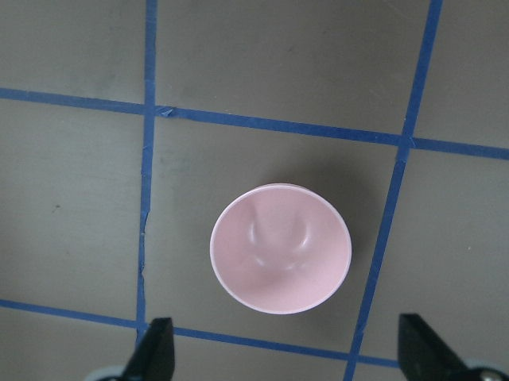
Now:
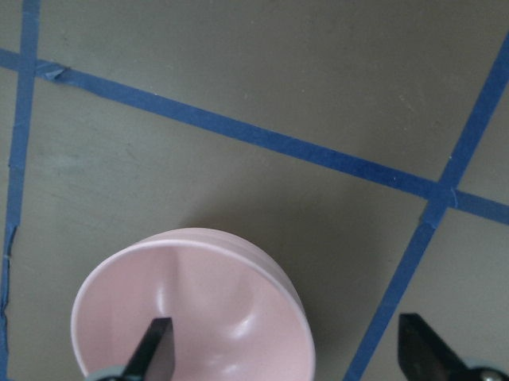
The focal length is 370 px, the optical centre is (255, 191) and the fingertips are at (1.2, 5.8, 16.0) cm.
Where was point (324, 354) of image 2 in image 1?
[354, 257]
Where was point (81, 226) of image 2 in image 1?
[190, 204]
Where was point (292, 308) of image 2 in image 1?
[334, 215]
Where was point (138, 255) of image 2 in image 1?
[238, 204]
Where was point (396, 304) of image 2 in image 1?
[392, 214]
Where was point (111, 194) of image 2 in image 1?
[208, 179]
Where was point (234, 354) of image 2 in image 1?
[300, 260]
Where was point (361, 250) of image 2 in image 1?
[365, 184]
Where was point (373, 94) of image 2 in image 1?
[355, 92]
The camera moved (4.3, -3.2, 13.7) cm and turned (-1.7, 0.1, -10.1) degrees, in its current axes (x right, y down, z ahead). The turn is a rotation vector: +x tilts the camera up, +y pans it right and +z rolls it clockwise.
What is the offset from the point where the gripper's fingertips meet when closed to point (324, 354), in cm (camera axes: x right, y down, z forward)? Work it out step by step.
Same point in image 1: (354, 257)
Lens distortion: small
Corrected for the turn = (354, 257) rotated by (1.7, -0.1, 10.1) degrees = (341, 262)
Disparity in y = 262 − 354 = -92 px
Pixels from centre = 262 − 191 = 71 px
Depth = (focal length × move down − pixels from centre × move ahead) ÷ disparity = (370 × (-3.2) − 71 × 13.7) ÷ (-92) = (-1184 − 972.7) ÷ (-92) = -2156.7 ÷ (-92) = 23.4 cm
Right of the camera = (x − centre x) × depth ÷ focal length = (324 − 255) × 23.4 ÷ 370 = 4.4 cm
Down from the camera = (y − centre y) × depth ÷ focal length = (354 − 191) × 23.4 ÷ 370 = 10.3 cm
Offset = (right, down, depth) − fingertips = (4.4, 10.3, 23.4) − (1.2, 5.8, 16.0) = (3.2, 4.5, 7.4) cm
Would closing now pinch that exact spot? no
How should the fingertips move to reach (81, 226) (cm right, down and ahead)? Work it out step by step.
Same point in image 1: (190, 204)
Lens distortion: small
Corrected for the turn = (190, 204) rotated by (1.7, -0.1, 10.1) degrees = (189, 181)
Disparity in x = 189 − 81 = 108 px
Pixels from centre = 189 − 255 = -66 px
Depth = (focal length × move right − pixels from centre × move ahead) ÷ disparity = (370 × 4.3 − (-66) × 13.7) ÷ 108 = (1591 − (-904.2)) ÷ 108 = 2495.2 ÷ 108 = 23.1 cm
Right of the camera = (x − centre x) × depth ÷ focal length = (81 − 255) × 23.1 ÷ 370 = -10.9 cm
Down from the camera = (y − centre y) × depth ÷ focal length = (226 − 191) × 23.1 ÷ 370 = 2.2 cm
Offset = (right, down, depth) − fingertips = (-10.9, 2.2, 23.1) − (1.2, 5.8, 16.0) = (-12.1, -3.6, 7.1) cm
Would closing now pinch that exact spot? no
